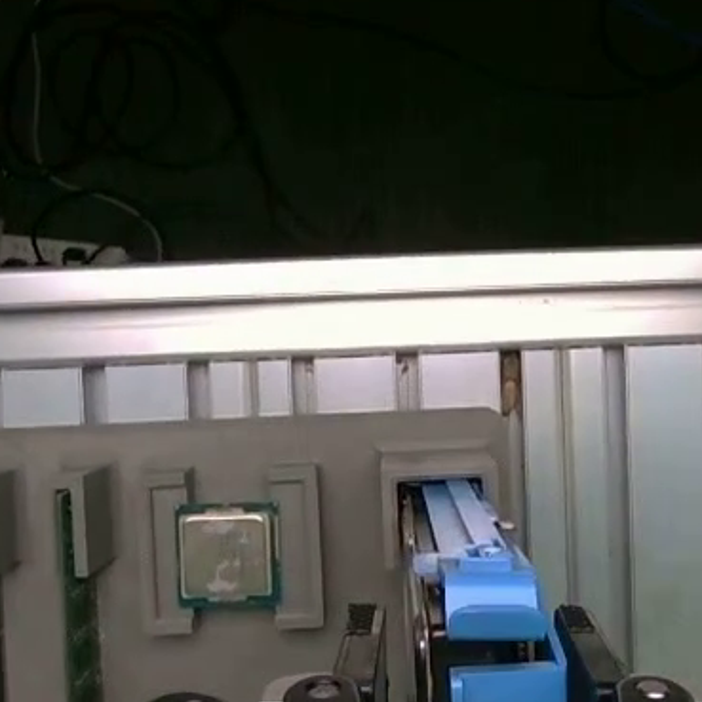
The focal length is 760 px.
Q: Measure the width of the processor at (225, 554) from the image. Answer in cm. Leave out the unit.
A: 3.6
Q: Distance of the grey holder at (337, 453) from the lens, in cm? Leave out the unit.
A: 27.9
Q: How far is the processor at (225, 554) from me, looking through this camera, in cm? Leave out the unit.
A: 26.6
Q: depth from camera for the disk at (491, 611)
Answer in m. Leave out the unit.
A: 0.130
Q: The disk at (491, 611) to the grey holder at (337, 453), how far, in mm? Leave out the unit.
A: 155
